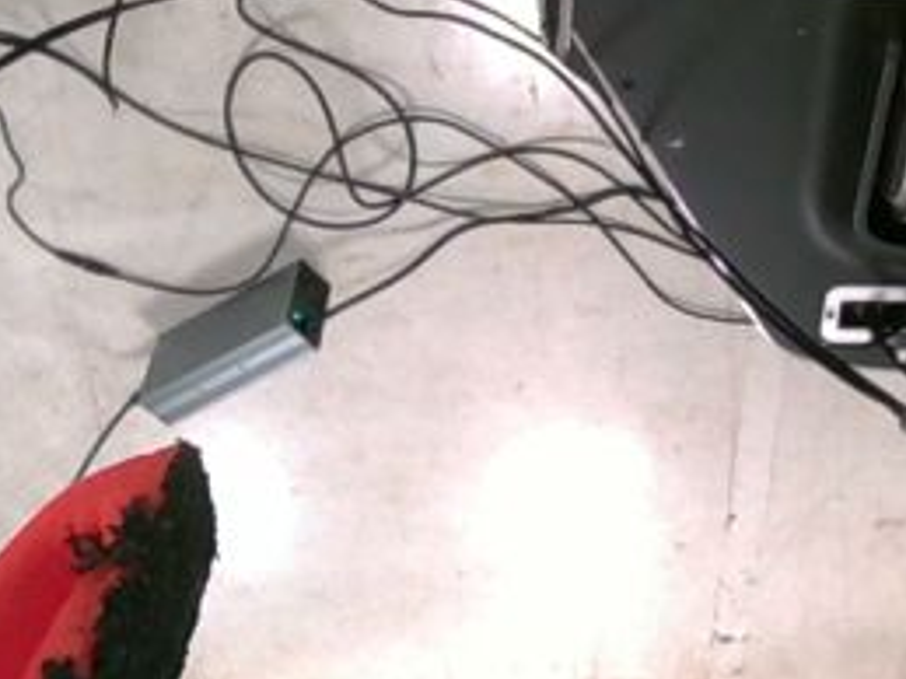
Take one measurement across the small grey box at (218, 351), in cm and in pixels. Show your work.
True size ≈ 23.7 cm
Edges: (137, 396), (327, 291)
Apparent size = √((327 − 137)² + (396 − 291)²) = 217 px
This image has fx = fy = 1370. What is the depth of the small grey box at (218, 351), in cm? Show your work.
Distance from the camera = focal length × true size ÷ apparent size = 1370 × 23.7 ÷ 217 = 149.6 cm
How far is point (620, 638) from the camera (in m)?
1.88
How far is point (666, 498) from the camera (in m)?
1.70
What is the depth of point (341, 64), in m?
1.29
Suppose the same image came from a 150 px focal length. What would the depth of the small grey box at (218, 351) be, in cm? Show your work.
Distance from the camera = focal length × true size ÷ apparent size = 150 × 23.7 ÷ 217 = 16.4 cm
